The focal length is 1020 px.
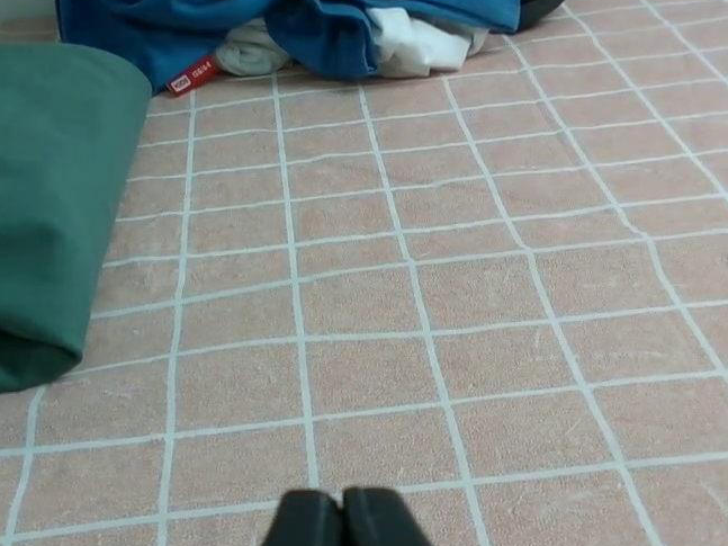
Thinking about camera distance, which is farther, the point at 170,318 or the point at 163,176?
the point at 163,176

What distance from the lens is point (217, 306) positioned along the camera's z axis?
0.42 metres

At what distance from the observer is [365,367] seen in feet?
1.24

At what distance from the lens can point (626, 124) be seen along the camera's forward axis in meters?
0.53

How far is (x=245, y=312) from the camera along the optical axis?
41.1 centimetres

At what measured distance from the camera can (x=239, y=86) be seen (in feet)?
1.99

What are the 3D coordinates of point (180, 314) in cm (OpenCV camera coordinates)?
(-7.5, 1.7, 41.3)

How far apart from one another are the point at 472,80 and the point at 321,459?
1.035ft

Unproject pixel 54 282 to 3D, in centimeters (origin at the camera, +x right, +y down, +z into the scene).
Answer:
(-11.8, 0.3, 38.4)

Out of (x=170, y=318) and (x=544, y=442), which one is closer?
(x=544, y=442)

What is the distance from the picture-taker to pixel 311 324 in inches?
15.85

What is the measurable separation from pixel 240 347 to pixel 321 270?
0.06 m

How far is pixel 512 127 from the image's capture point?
0.54m

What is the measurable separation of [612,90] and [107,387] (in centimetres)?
33.2

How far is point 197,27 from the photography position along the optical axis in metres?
0.57

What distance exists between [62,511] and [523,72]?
1.258ft

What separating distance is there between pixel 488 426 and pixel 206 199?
207mm

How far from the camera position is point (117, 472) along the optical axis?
0.34 meters

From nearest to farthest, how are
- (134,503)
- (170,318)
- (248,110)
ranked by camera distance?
(134,503)
(170,318)
(248,110)

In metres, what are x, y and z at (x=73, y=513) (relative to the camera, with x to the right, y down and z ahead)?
(-0.093, 0.077, 0.322)

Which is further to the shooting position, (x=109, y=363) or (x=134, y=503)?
(x=109, y=363)

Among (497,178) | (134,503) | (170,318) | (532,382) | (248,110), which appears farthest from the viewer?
(248,110)

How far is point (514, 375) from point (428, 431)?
0.04m
